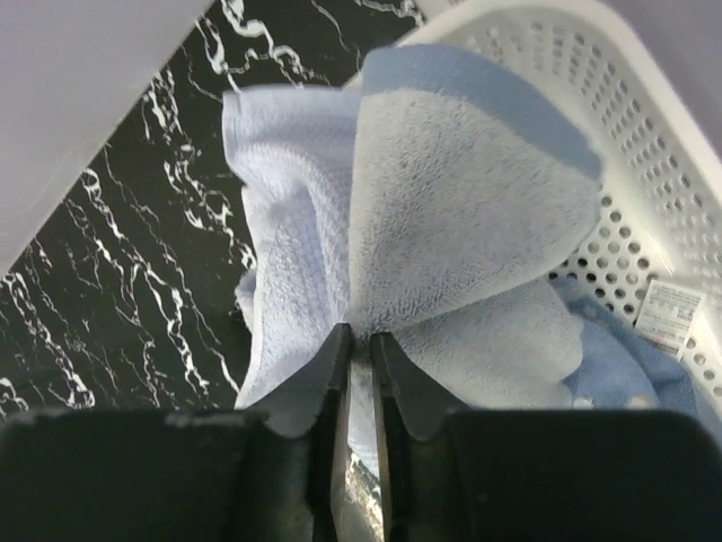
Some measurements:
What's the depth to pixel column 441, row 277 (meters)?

0.145 meters

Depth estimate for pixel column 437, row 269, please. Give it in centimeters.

14.5 centimeters

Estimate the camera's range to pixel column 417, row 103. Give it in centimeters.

13.5 centimeters

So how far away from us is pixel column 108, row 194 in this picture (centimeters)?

48.3 centimeters

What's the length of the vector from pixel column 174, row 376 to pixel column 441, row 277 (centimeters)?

43.2 centimeters

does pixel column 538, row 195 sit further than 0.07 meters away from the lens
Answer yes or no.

yes

